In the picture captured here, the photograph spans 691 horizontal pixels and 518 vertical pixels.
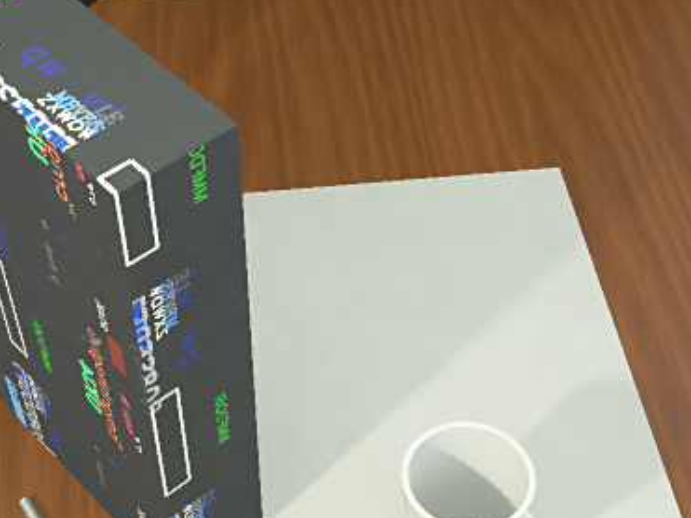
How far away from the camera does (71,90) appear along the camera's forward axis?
0.50 m

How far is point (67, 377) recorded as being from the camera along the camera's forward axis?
0.62 m

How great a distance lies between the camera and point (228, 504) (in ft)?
2.13

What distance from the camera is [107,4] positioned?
1.01m

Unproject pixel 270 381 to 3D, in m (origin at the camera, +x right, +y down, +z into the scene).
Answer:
(-0.044, 0.073, 0.764)

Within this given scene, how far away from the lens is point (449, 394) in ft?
2.49

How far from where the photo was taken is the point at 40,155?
1.621 feet

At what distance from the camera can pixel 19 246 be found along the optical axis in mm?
572

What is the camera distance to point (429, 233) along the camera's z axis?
850 millimetres

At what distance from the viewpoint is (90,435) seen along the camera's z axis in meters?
0.64
